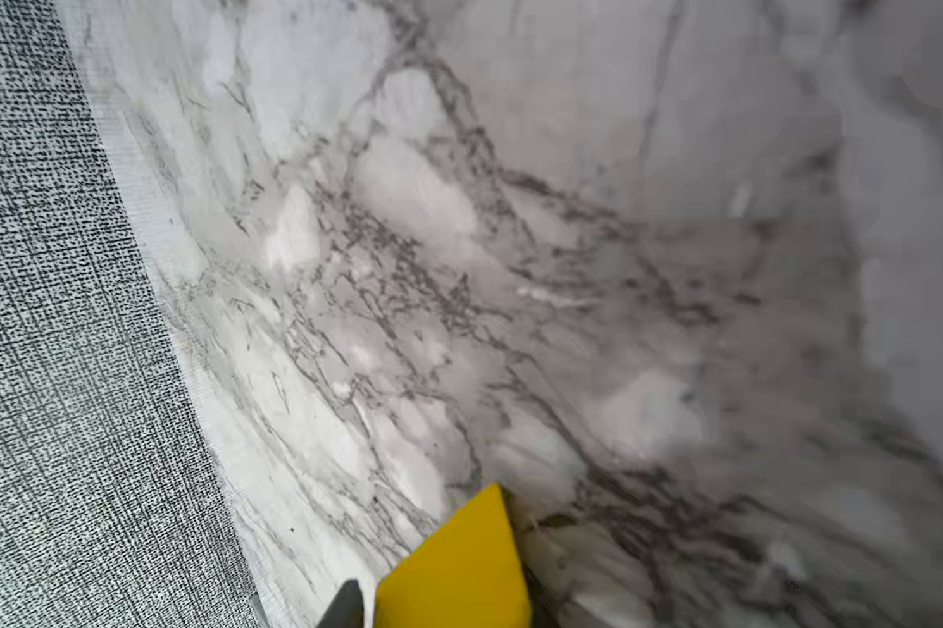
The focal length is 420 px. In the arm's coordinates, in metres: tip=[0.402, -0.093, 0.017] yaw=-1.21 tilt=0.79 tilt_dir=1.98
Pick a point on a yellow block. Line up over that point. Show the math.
Yellow block: pixel (450, 618)
Where the gripper would land: (429, 609)
Offset right in the image ≈ 0.010 m
Offset up in the image ≈ 0.012 m, ignoring height (the point only appears below the landing spot because of the viewpoint)
Image right, in the arm's axes = (cos(yaw), sin(yaw)) = (cos(-1.21), sin(-1.21)) = (0.353, -0.936)
Image up, in the arm's axes = (-sin(yaw), cos(yaw)) = (0.936, 0.353)
Move = offset right · image right + offset up · image up = 0.010 · (0.353, -0.936) + 0.012 · (0.936, 0.353) = (0.015, -0.005) m
Goal = tip + move = (0.402, -0.093) + (0.015, -0.005) = (0.417, -0.098) m
Length of the move = √(0.015² + (-0.005)²) = 0.016 m
Lined up before the move (within 0.02 m)? 0.016 < 0.02, so yes
